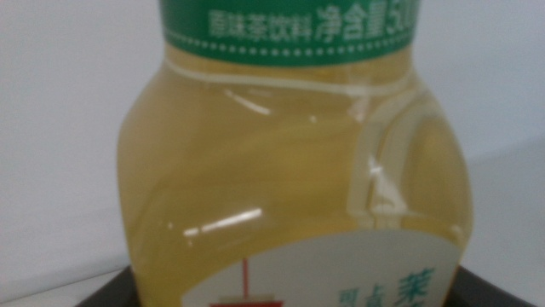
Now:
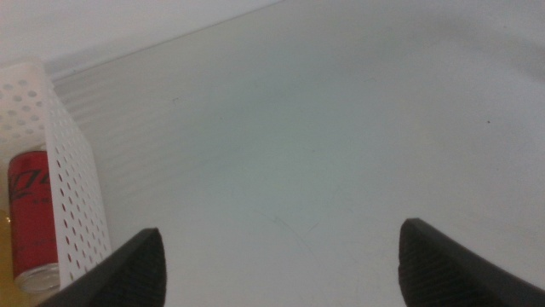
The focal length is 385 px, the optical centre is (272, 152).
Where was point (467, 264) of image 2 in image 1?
on the gripper
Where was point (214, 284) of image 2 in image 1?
out of view
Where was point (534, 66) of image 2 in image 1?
out of view
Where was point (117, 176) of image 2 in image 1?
out of view
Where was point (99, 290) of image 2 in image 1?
on the gripper
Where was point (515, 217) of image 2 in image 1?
out of view
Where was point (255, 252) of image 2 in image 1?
out of view
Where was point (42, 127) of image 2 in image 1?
out of view
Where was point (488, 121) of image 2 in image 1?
out of view
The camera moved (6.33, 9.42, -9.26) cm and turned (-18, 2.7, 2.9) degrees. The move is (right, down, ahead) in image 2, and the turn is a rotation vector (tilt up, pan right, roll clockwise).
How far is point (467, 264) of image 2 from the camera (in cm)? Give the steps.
Match in image 1: it moves with the camera, so can't triangulate
Estimated depth: about 8.8 cm
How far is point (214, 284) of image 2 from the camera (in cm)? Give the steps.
Match in image 1: out of view, so can't triangulate
Estimated depth: about 39.7 cm
